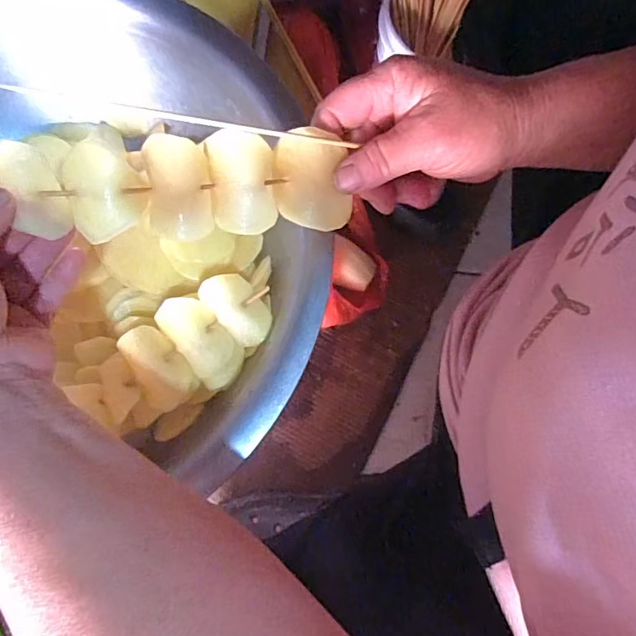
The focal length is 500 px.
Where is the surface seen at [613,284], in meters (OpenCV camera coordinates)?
(0.102, -0.012, 0.179)

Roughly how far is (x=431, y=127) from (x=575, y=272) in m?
0.102

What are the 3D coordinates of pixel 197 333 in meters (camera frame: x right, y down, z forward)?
(-0.085, 0.010, 0.349)

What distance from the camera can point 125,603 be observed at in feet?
0.572

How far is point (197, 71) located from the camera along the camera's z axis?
37.2 cm

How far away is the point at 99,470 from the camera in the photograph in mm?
207

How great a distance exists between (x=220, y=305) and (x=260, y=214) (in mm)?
92

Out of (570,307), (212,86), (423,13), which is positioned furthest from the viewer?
(423,13)

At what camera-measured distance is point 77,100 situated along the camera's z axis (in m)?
0.418

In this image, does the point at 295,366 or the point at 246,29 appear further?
the point at 246,29

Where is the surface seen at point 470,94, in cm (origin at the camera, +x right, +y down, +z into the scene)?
(7.8, -11.5, 25.1)

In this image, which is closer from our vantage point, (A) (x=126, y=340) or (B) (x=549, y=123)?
(B) (x=549, y=123)

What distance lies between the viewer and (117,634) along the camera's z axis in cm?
17.0

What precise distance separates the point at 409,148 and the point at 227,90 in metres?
0.181

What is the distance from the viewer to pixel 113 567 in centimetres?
18.0

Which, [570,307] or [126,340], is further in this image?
[126,340]

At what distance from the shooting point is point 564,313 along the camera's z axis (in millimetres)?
192

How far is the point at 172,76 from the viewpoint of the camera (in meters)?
0.389

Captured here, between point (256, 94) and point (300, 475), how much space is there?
0.446 metres

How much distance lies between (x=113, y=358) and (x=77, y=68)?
0.823 feet

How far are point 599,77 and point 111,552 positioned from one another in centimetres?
32.2

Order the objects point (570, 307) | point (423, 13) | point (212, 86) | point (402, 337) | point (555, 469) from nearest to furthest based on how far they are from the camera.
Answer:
1. point (555, 469)
2. point (570, 307)
3. point (212, 86)
4. point (423, 13)
5. point (402, 337)

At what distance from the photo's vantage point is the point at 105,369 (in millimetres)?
356
